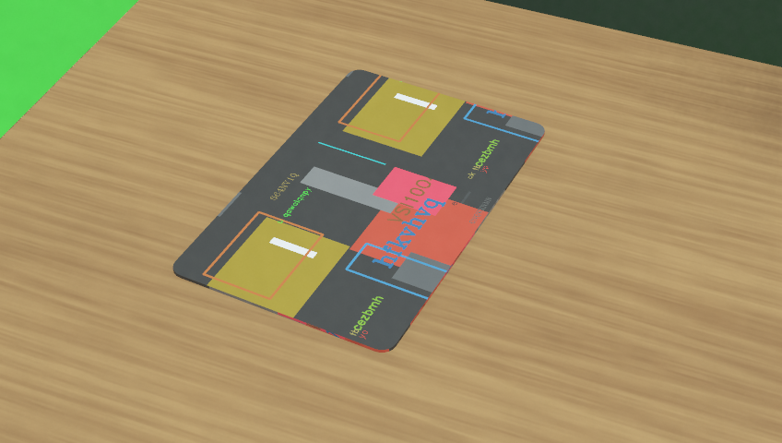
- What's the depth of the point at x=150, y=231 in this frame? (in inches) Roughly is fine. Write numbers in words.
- Thirteen inches.
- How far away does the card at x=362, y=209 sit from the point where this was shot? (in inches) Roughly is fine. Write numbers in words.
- Thirteen inches.
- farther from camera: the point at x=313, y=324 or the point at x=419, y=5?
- The point at x=419, y=5.
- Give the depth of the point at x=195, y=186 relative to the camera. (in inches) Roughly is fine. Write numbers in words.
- Thirteen inches.
